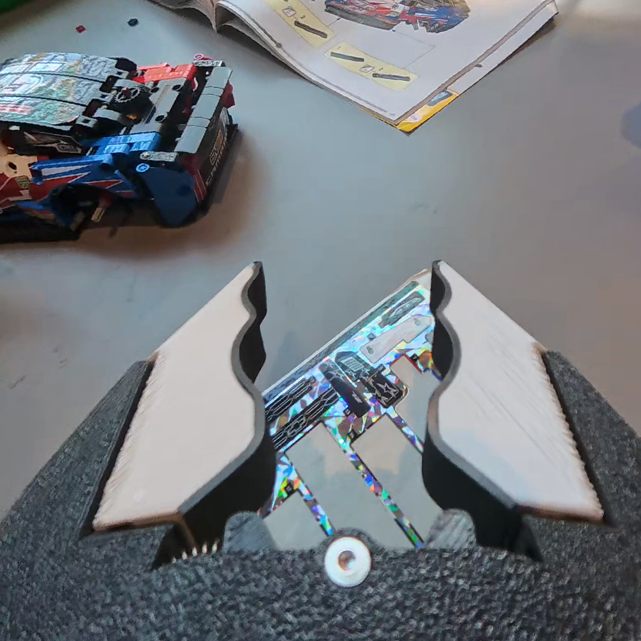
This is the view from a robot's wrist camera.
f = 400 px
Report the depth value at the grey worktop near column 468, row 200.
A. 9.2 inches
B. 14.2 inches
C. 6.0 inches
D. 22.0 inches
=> A. 9.2 inches
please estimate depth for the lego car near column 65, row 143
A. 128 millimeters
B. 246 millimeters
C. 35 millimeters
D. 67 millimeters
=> B. 246 millimeters
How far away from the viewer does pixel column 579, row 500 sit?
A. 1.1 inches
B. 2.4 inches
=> B. 2.4 inches
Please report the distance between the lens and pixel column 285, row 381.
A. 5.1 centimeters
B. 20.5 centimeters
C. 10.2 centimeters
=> B. 20.5 centimeters
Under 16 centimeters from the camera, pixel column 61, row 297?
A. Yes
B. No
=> B. No
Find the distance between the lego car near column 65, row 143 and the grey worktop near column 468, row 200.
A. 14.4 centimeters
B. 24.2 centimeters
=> B. 24.2 centimeters
